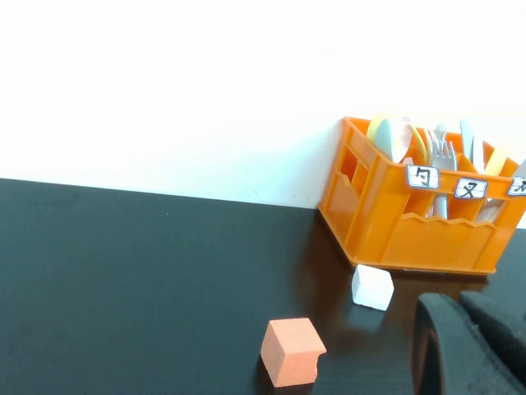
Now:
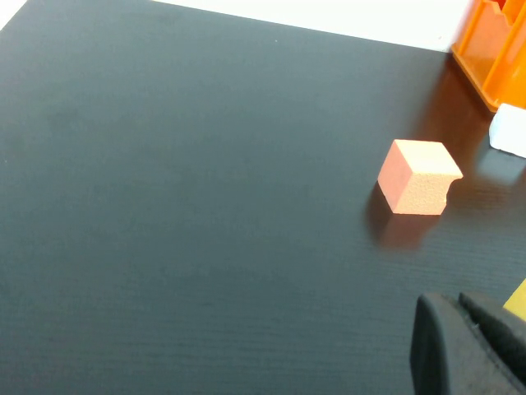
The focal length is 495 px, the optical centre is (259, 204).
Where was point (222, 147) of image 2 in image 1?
[118, 340]
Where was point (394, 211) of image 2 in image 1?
[275, 385]
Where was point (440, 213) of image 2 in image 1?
[313, 381]
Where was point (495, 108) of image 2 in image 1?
[354, 264]
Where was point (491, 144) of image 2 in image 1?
[354, 300]
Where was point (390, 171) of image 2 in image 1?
[269, 350]
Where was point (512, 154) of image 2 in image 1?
[371, 308]
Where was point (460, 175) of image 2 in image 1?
[324, 350]
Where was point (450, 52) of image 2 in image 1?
[317, 209]
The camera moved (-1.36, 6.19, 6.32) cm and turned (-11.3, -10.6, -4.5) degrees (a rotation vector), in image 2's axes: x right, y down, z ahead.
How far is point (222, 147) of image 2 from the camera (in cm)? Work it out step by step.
Same point in image 1: (118, 340)
Lens distortion: small
Without the rotation = (118, 340) rotated by (11.3, 10.6, 4.5) degrees = (210, 229)
Disparity in y = 229 - 147 = 82 px
Pixels from centre = 229 - 204 = 25 px
Depth = (focal length * move down - pixels from centre * move ahead) / disparity = (495 * 6.19 - 25 * 6.32) / 82 = (3064.05 - 158) / 82 = 2906.05 / 82 = 35.4 cm
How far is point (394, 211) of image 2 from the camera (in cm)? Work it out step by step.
Same point in image 1: (275, 385)
Lens distortion: small
Without the rotation = (275, 385) rotated by (11.3, 10.6, 4.5) degrees = (355, 287)
Disparity in y = 287 - 211 = 76 px
Pixels from centre = 287 - 204 = 83 px
Depth = (focal length * move down - pixels from centre * move ahead) / disparity = (495 * 6.19 - 83 * 6.32) / 76 = (3064.05 - 524.56) / 76 = 2539.49 / 76 = 33.4 cm
